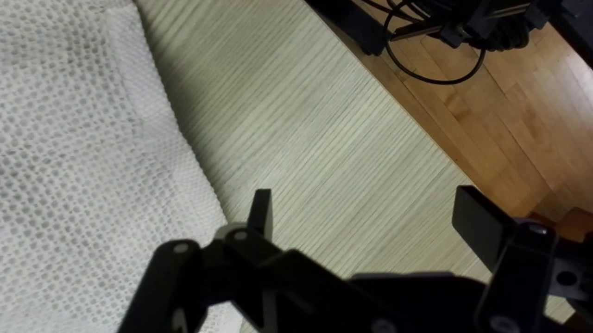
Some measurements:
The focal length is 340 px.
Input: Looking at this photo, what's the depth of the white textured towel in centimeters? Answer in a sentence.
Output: The distance from the camera to the white textured towel is 20.2 cm.
